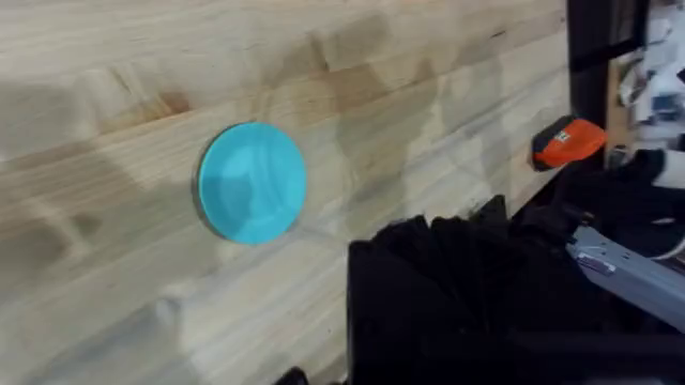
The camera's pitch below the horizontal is 47°.
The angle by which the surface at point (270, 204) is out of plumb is 88°.
